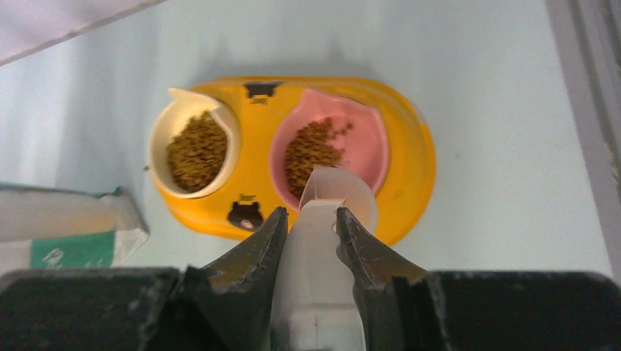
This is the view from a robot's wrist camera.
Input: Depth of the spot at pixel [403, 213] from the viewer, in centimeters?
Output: 31.6
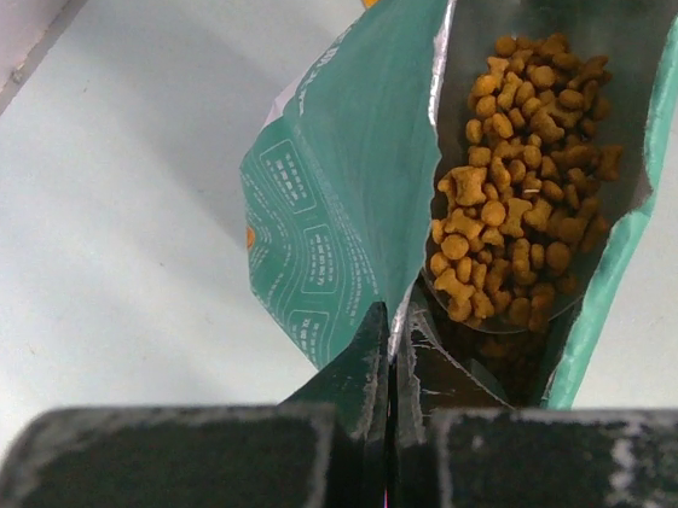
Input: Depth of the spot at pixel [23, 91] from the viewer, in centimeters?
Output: 53.9
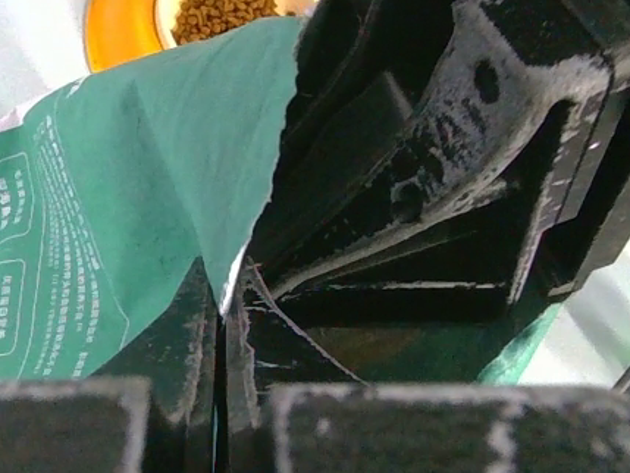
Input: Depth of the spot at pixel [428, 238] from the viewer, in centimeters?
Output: 16.0
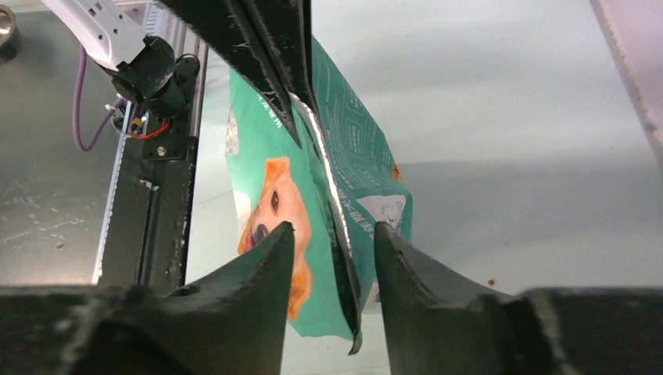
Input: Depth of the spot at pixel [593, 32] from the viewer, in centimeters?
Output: 58.8
